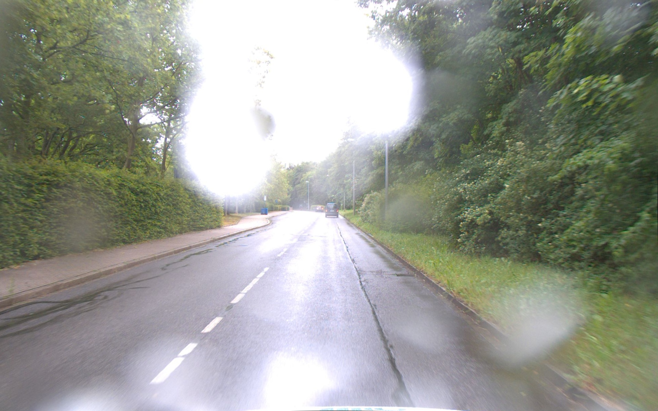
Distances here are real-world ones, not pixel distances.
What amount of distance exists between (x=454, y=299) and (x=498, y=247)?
165 inches

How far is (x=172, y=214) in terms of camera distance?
80.7ft

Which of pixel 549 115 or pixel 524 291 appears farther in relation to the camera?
pixel 549 115

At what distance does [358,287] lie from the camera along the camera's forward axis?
1040cm

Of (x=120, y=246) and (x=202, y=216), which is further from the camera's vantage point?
(x=202, y=216)

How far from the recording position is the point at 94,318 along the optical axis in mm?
7608

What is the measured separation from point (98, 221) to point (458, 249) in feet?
35.5

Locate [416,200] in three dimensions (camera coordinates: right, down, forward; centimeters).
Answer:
(330, -6, 2210)

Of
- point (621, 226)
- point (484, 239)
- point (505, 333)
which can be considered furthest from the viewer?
point (484, 239)

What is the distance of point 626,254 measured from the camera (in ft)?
21.8

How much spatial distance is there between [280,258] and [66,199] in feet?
19.7

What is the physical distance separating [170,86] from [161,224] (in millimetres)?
5401

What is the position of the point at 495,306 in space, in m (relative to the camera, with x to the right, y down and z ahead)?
(2.14, 1.32, 7.38)

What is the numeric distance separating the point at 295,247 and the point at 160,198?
655cm

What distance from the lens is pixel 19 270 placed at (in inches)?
483

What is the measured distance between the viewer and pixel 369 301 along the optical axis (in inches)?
351

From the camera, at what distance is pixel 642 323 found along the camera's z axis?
5.43 m

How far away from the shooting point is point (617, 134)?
8211 mm

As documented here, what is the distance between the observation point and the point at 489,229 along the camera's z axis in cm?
1231

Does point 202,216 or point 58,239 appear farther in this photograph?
point 202,216

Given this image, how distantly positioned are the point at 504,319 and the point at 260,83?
58.7 ft

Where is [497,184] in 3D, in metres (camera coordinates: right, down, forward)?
(3.56, -0.37, 12.11)

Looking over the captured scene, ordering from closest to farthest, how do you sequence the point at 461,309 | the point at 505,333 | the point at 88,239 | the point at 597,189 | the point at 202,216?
the point at 505,333, the point at 597,189, the point at 461,309, the point at 88,239, the point at 202,216
